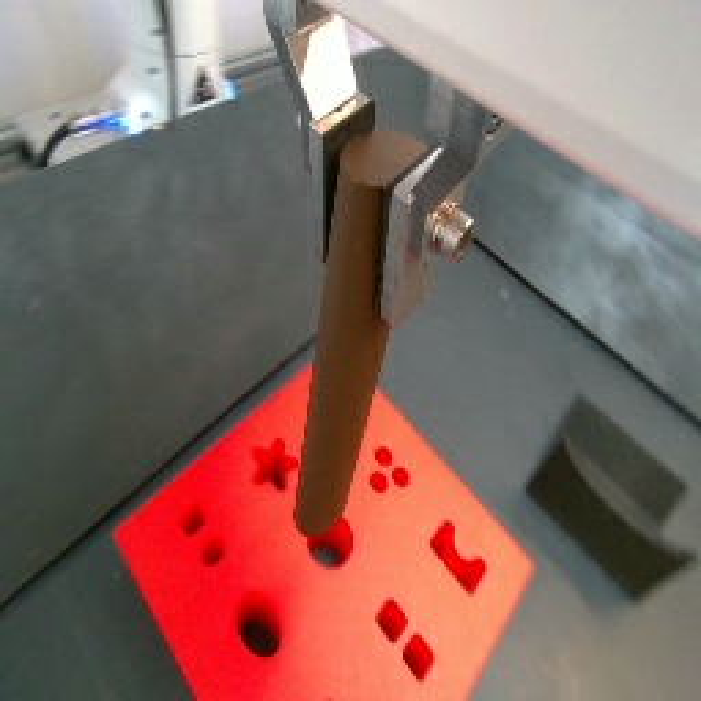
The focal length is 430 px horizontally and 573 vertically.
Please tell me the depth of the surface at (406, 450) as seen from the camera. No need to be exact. ~379 millimeters
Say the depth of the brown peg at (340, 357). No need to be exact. ~152 millimeters
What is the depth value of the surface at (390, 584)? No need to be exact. ~316 millimeters
